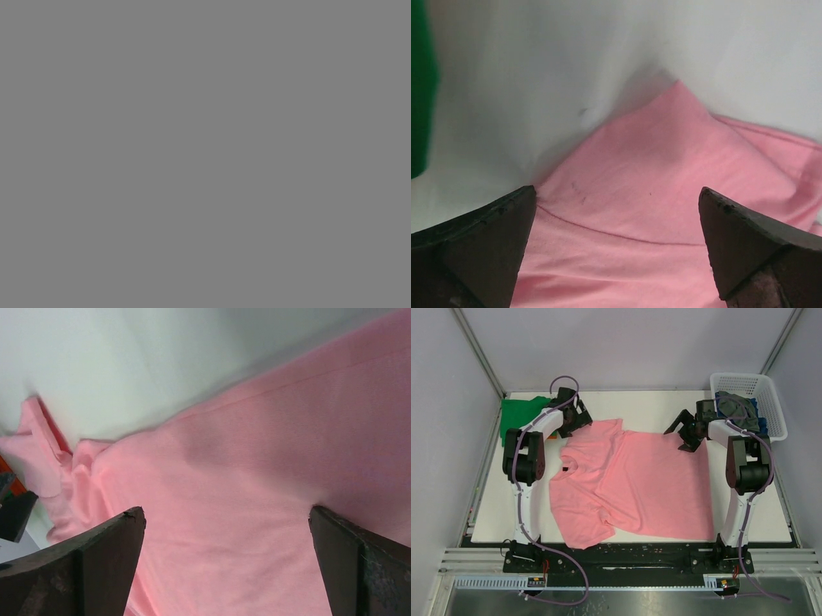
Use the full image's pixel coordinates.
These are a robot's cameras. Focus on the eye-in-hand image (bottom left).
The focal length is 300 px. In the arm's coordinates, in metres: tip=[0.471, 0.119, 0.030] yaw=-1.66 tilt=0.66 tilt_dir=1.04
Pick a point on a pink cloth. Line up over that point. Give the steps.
Pink cloth: at (319, 438)
Going straight down, the gripper lands at: (252, 486)
Error right in the picture ≈ 0.032 m
Error up in the picture ≈ 0.040 m
Picture right, in the arm's axes = (cos(yaw), sin(yaw)) = (cos(-1.66), sin(-1.66)) = (-0.089, -0.996)
Picture up, in the arm's axes = (-sin(yaw), cos(yaw)) = (0.996, -0.089)
Move = error right × picture right + error up × picture up = 0.032 × (-0.089, -0.996) + 0.040 × (0.996, -0.089) = (0.037, -0.035) m
Goal = tip + move = (0.471, 0.119) + (0.037, -0.035) = (0.508, 0.084) m
Distance to move = √(0.037² + (-0.035)²) = 0.051 m
Already lined up (within 0.02 m)? 0.051 ≥ 0.02, so no
